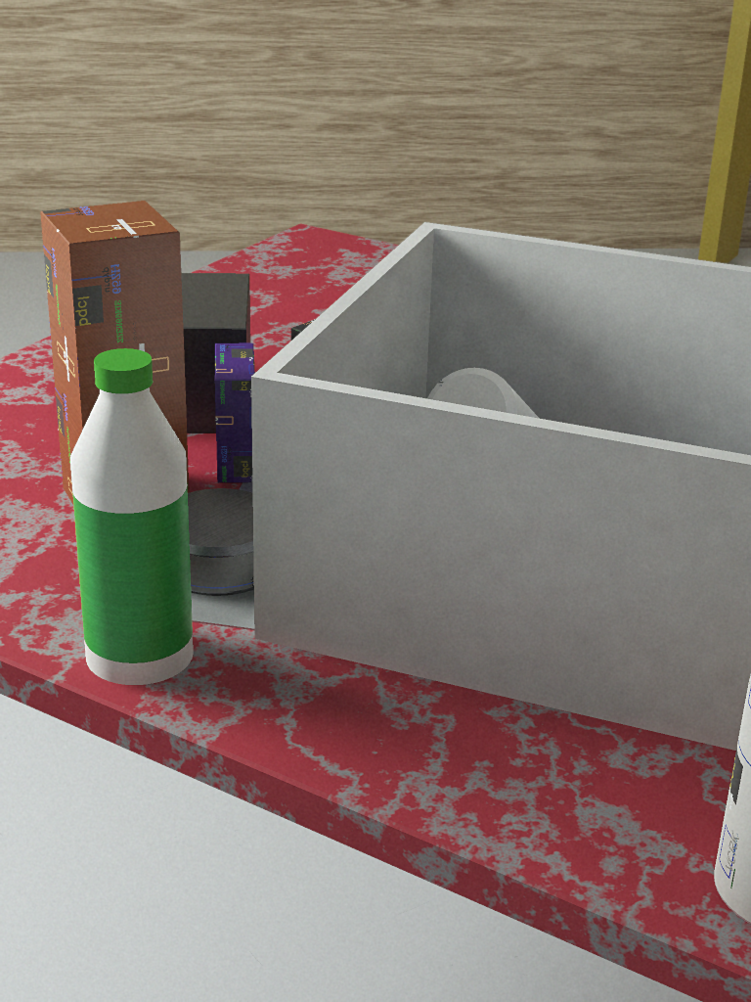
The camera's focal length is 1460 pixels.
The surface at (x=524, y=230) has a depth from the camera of three hundred sixty-nine centimetres.
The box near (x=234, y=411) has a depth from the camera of one hundred two centimetres.
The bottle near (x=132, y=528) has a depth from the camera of seventy-eight centimetres.
